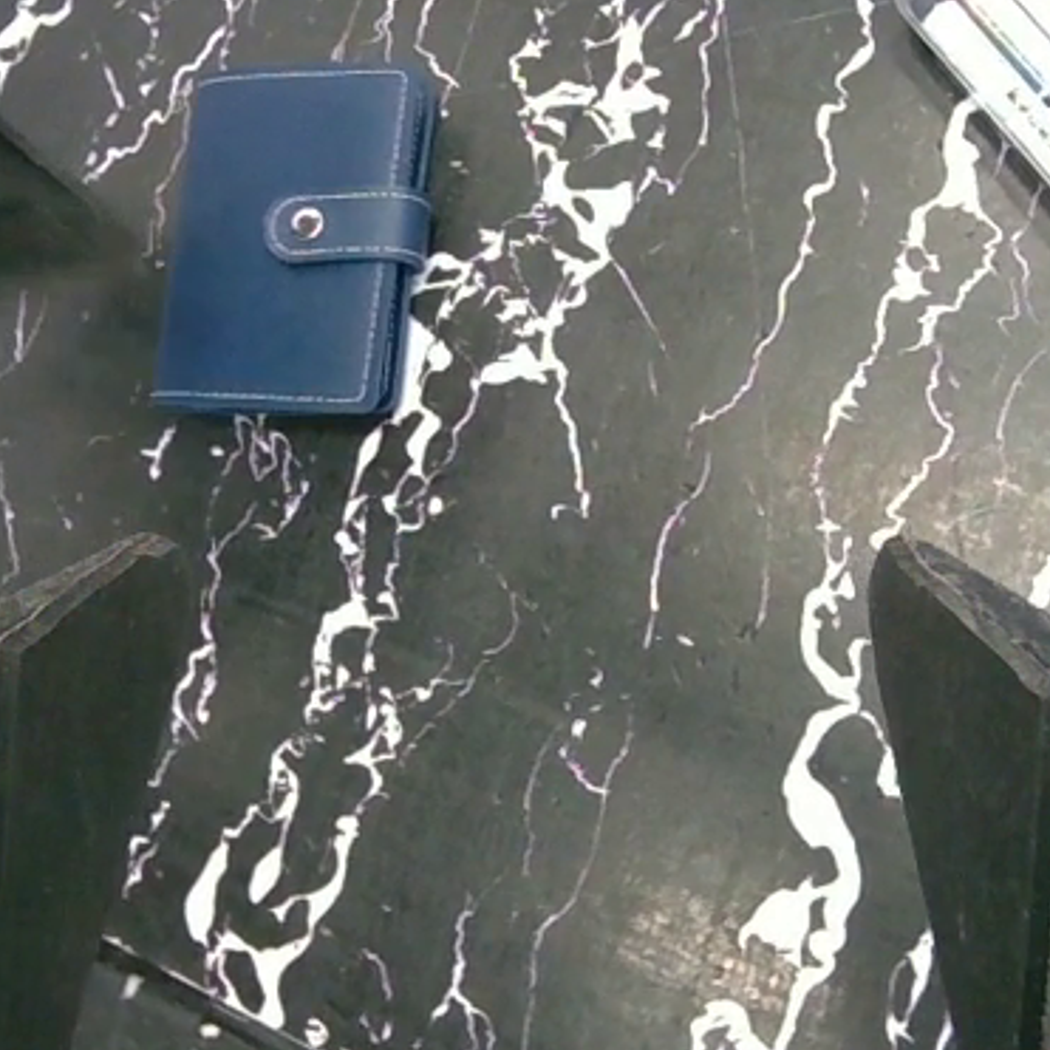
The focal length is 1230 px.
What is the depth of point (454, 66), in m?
0.375
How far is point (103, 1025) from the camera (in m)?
0.336
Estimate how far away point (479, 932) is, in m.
0.317
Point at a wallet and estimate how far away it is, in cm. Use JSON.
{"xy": [304, 210], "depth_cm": 34.7}
